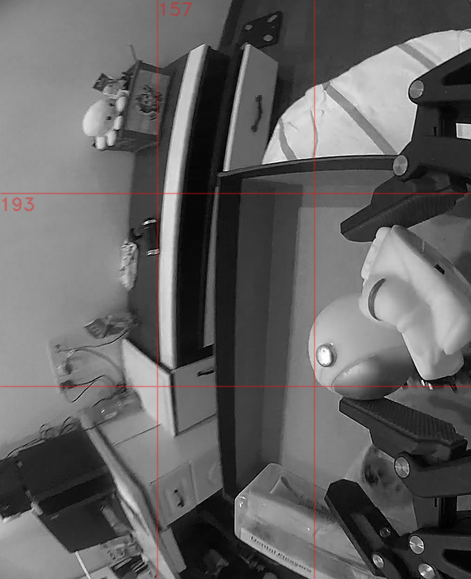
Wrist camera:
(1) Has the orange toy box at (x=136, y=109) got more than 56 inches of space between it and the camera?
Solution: Nope
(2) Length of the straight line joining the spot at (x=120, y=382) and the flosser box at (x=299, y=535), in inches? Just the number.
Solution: 51.8
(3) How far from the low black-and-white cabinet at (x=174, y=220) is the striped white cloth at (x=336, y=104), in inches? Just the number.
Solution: 29.5
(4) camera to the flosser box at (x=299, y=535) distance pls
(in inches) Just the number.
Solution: 3.6
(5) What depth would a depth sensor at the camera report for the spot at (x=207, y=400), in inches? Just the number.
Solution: 44.4
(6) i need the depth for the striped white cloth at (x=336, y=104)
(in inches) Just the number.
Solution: 6.4
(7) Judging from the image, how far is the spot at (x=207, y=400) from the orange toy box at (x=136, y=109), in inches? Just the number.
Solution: 45.3
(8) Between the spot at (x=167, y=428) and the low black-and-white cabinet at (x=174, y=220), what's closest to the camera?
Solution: low black-and-white cabinet at (x=174, y=220)
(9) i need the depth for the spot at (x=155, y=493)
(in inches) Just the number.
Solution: 31.1
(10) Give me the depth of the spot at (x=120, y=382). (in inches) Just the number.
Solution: 48.4
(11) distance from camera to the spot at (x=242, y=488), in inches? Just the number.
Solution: 9.2
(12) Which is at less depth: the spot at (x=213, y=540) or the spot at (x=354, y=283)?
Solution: spot at (x=354, y=283)
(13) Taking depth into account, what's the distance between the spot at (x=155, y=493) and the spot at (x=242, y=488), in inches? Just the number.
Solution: 32.0
